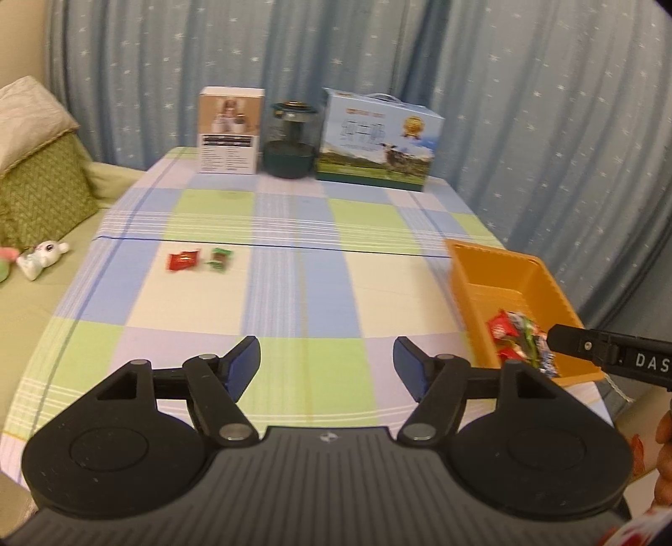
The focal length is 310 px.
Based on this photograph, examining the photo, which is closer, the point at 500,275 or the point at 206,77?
the point at 500,275

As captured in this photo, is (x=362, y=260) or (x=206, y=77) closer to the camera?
(x=362, y=260)

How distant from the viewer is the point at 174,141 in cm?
101.8

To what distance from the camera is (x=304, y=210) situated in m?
0.595

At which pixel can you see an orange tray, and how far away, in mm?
(540, 290), 465 mm

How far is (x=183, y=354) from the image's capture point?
31.7 centimetres

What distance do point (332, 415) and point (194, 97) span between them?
3.517ft

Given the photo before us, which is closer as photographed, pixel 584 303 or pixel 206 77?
pixel 206 77

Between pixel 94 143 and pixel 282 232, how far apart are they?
122.8 cm

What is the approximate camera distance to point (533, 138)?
0.780 metres

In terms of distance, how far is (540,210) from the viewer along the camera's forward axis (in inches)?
37.94

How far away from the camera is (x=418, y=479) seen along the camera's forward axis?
0.046 meters

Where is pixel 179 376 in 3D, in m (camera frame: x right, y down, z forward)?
(-0.046, 0.034, 0.085)

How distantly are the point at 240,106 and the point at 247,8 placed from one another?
0.474 meters

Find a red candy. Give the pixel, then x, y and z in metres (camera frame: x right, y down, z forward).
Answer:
(183,261), at (-0.204, -0.007, 0.412)

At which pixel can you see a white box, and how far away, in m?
(229, 130), 0.612 m

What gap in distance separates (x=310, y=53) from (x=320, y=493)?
1010 mm

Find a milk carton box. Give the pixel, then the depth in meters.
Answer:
(378, 141), 0.677 meters

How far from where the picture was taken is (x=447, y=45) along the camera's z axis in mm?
660

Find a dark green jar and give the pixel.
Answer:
(290, 141)

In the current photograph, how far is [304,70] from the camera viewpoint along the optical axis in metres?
0.827

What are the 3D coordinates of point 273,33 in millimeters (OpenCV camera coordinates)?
(-165, -701, 753)

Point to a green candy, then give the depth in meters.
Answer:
(221, 258), 0.437 meters
